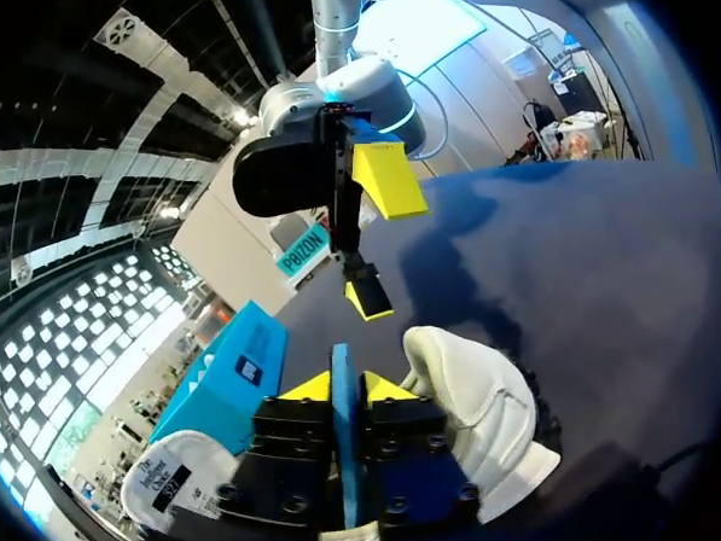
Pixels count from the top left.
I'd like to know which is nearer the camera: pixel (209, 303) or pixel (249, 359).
pixel (249, 359)
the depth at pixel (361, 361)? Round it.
33 centimeters
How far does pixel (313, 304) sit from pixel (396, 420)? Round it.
64 centimeters
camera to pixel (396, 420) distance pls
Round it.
7 centimeters
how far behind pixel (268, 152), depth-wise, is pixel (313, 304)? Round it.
53 centimeters
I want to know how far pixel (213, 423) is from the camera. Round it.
31 centimeters
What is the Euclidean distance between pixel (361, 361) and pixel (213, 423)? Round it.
27 centimeters
